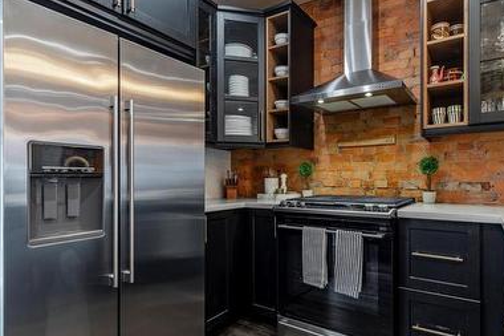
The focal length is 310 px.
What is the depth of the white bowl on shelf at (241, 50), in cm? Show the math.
Opposite edges: (224, 51), (254, 53)
Physical size ≈ 26.1 cm
Apparent size = √((254 - 224)² + (53 - 51)²) = 30 px
Depth = focal length · physical size / apparent size = 310 · 26.1 / 30 = 269.7 cm
